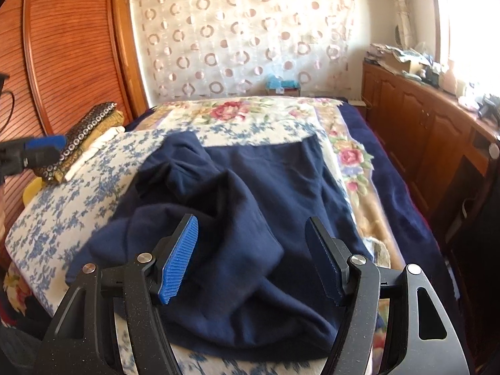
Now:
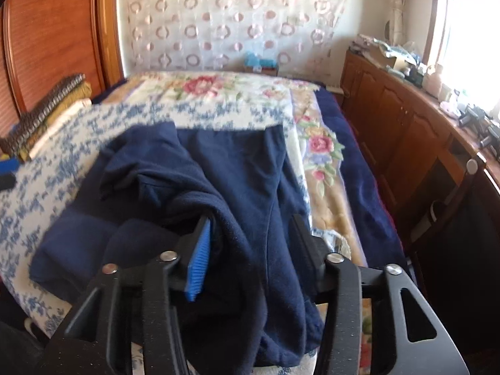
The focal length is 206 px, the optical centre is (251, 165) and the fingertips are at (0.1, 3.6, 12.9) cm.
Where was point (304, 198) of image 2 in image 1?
[345, 199]
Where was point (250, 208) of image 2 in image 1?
[298, 207]
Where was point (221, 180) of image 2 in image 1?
[268, 186]
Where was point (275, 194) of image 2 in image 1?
[320, 195]
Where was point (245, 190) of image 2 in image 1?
[291, 193]
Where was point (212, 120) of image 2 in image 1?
[249, 138]
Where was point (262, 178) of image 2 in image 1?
[305, 181]
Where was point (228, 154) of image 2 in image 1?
[270, 164]
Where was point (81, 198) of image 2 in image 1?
[124, 214]
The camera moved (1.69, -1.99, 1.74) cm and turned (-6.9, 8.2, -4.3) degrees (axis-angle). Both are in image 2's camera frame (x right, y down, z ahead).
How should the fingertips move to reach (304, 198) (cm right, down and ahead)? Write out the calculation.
Match in image 1: (345, 199)
Lens distortion: too large to triangulate
Depth by eye ≈ 23.2 cm
Right of the camera ≈ 6.3 cm
Down from the camera ≈ 4.0 cm
Offset = (right, down, depth) - fingertips = (6.3, 4.0, 23.2) - (0.1, 3.6, 12.9) = (6.2, 0.4, 10.3) cm
Between the fingers? no
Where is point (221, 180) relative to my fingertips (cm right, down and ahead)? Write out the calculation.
Match in image 1: (268, 186)
Lens distortion: small
With the camera's turn undone = (268, 186) rotated by (6.9, -8.2, 4.3) degrees = (238, 161)
Parallax in y = 161 - 180 = -19 px
Pixels from centre = 161 - 165 = -4 px
Depth = (focal length × move down - pixels from centre × move ahead) / parallax = (206 × (-1.99) - (-4) × 1.74) / (-19) = (-409.94 - (-6.96)) / (-19) = -402.98 / (-19) = 21.2 cm
Right of the camera = (x - centre x) × depth / focal length = (221 - 251) × 21.2 / 206 = -3.1 cm
Down from the camera = (y - centre y) × depth / focal length = (180 - 165) × 21.2 / 206 = 1.5 cm
Offset = (right, down, depth) - fingertips = (-3.1, 1.5, 21.2) - (0.1, 3.6, 12.9) = (-3.2, -2.1, 8.3) cm
Between the fingers? no
